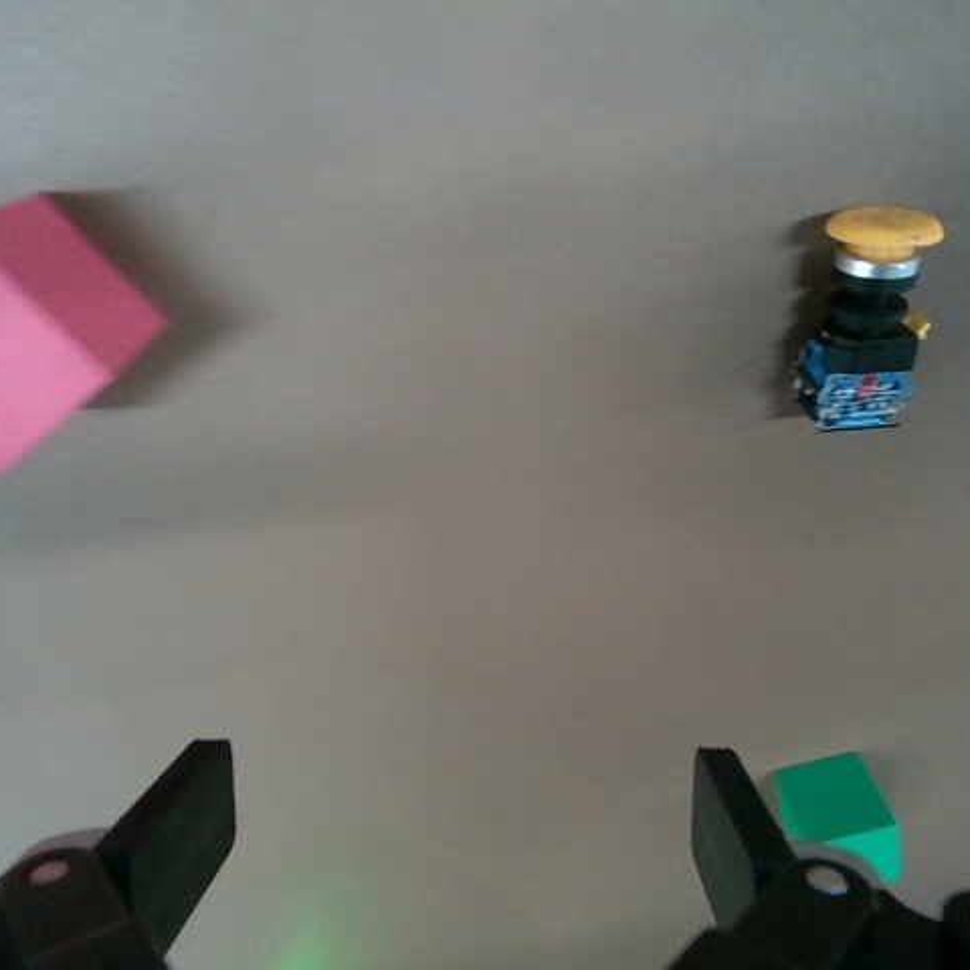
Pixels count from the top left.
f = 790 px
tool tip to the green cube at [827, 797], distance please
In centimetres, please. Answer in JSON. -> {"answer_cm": 33.8}
